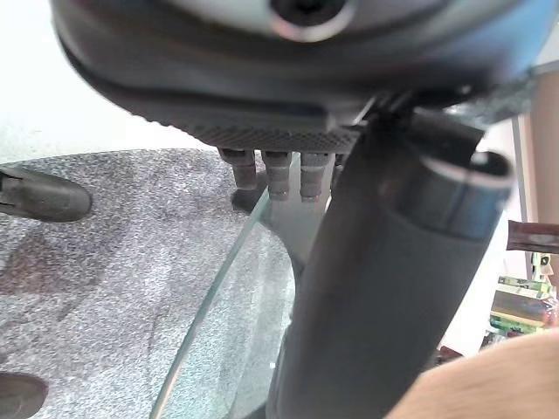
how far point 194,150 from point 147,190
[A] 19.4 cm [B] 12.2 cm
[B] 12.2 cm
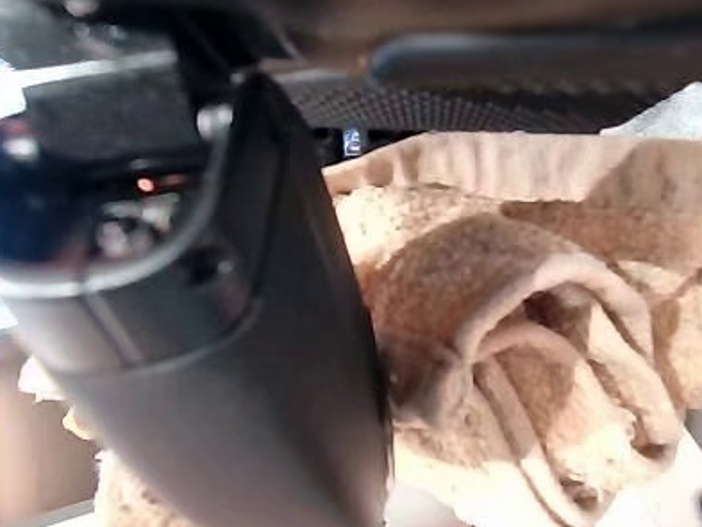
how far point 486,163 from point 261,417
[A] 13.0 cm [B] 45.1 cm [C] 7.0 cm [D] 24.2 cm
[C] 7.0 cm
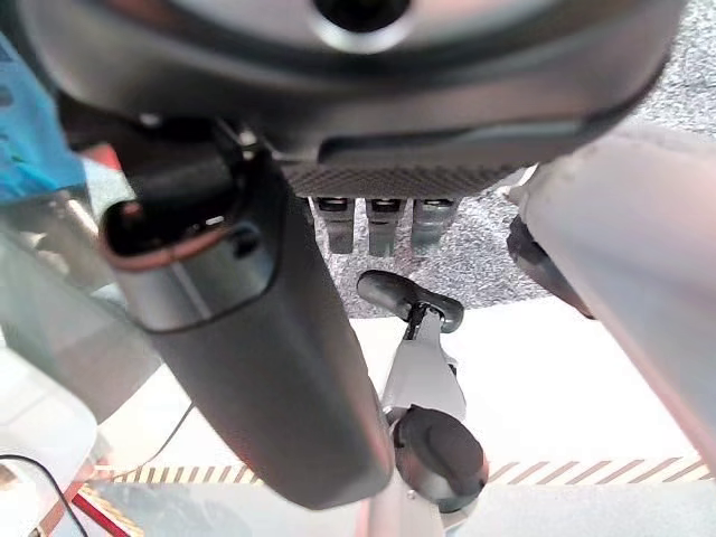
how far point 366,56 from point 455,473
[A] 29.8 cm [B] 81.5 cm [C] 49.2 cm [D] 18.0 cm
[A] 29.8 cm
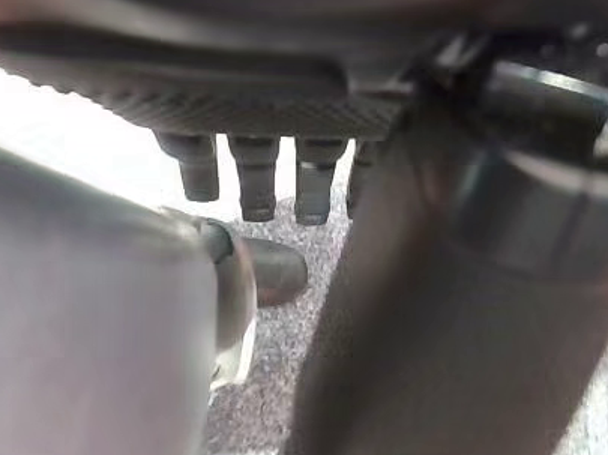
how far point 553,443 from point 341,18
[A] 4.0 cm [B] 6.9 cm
[B] 6.9 cm
